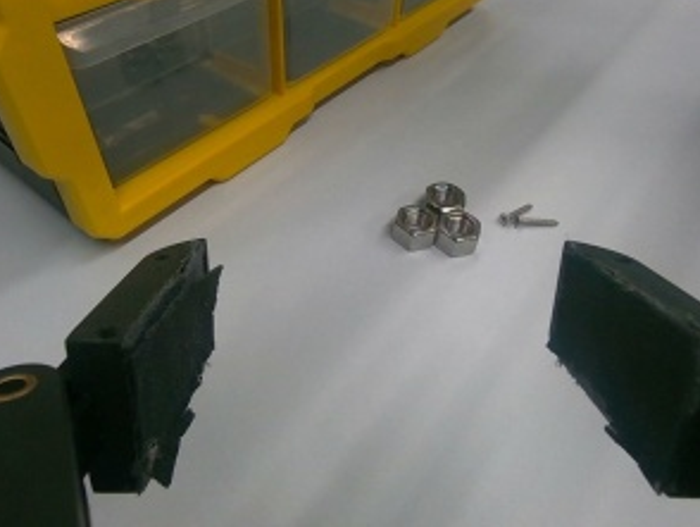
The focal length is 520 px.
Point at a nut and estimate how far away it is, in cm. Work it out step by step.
Position in the image: (413, 227)
Endpoints: (391, 227), (434, 227)
Span in the image = 434 − 391 = 43 px
Physical span ≈ 2.1 cm
Depth = focal length × physical span ÷ span in the image = 520 × 2.1 ÷ 43 = 25.4 cm
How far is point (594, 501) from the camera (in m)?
0.183
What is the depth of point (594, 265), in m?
0.088
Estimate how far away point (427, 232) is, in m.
0.256
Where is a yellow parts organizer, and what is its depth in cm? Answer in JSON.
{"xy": [158, 60], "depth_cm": 23.1}
